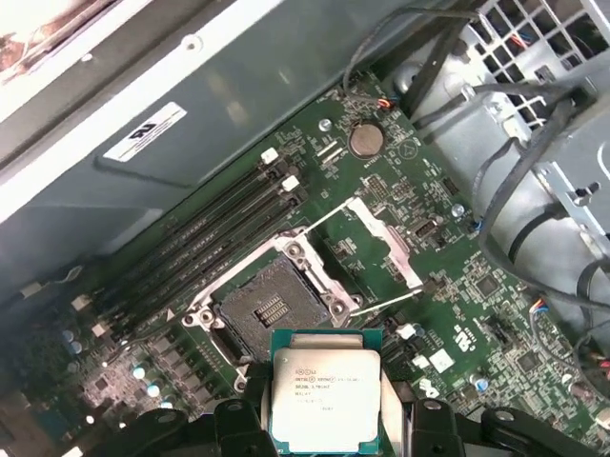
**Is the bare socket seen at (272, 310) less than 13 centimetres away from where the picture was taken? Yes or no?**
No

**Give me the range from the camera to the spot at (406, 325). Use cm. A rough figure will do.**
23 centimetres

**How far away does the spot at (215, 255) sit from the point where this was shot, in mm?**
244 millimetres

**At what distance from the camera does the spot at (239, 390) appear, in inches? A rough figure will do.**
10 inches

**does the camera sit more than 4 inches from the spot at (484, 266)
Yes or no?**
Yes

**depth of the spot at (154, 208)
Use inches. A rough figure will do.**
9 inches

